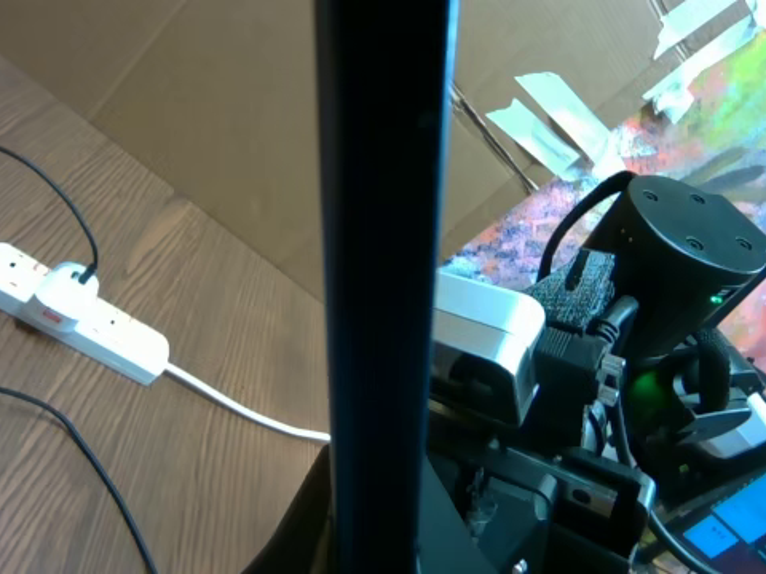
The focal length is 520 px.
1. To spot the socket at column 3, row 273 near the end of an edge-to-edge sweep of the photo, should the sweep begin at the left or right edge?
right
2. If the dark bar at column 386, row 42 had been mistakenly moved to exactly where the plug at column 61, row 303 is, which way would it need to go back in the image, right or left?
right
3. If an ultrasonic sensor beside the lens pinged both, which echo would return last: the plug at column 61, row 303 or the dark bar at column 386, row 42?
the plug
4. From the camera's viewpoint, on which side of the dark bar at column 386, row 42 is the plug at column 61, row 303 not located: right or left?
right
5. Going from the bottom of the image toward the top, which do you get to later: the dark bar at column 386, row 42 or the plug at column 61, row 303?
the dark bar
6. If you covered the left half of this photo with your hand, would most of the socket at column 3, row 273 still be visible?
no
